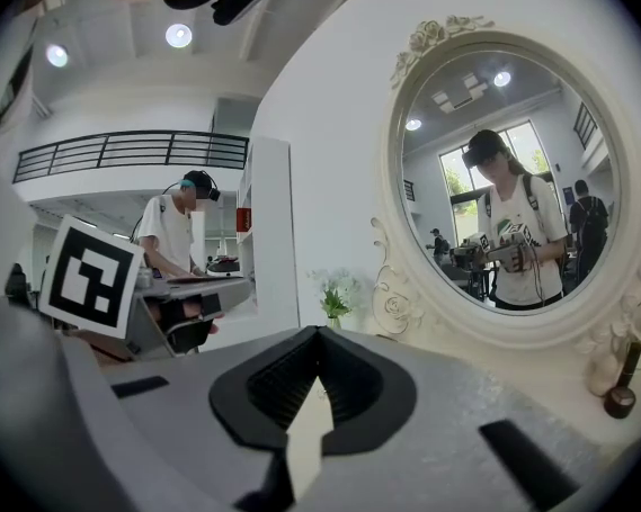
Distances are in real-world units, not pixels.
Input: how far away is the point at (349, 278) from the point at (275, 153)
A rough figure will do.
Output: Roughly 100 cm in a straight line.
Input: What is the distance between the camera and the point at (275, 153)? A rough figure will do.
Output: About 100 cm from the camera.
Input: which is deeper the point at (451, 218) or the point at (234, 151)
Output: The point at (234, 151) is more distant.
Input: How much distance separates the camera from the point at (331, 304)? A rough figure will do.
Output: It's about 50 cm away.
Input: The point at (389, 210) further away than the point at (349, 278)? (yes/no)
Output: no
